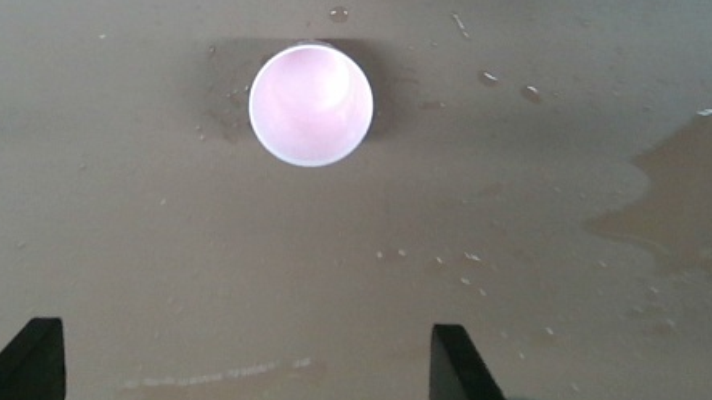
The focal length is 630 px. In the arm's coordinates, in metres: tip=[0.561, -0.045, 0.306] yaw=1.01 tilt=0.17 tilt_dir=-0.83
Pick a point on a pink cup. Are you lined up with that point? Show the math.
Pink cup: at (309, 106)
Going straight down, the gripper lands at: (291, 109)
Gap right in the picture ≈ 0.013 m
Gap up in the picture ≈ 0.001 m
Picture right, in the arm's axes = (cos(yaw), sin(yaw)) = (cos(1.01), sin(1.01)) = (0.532, 0.847)
Picture up, in the arm's axes = (-sin(yaw), cos(yaw)) = (-0.847, 0.532)
Move = gap right × picture right + gap up × picture up = 0.013 × (0.532, 0.847) + 0.001 × (-0.847, 0.532) = (0.006, 0.012) m
Goal = tip + move = (0.561, -0.045) + (0.006, 0.012) = (0.567, -0.033) m
Length of the move = √(0.006² + 0.012²) = 0.013 m
Lined up (within 0.02 m)? 0.013 < 0.02, so yes
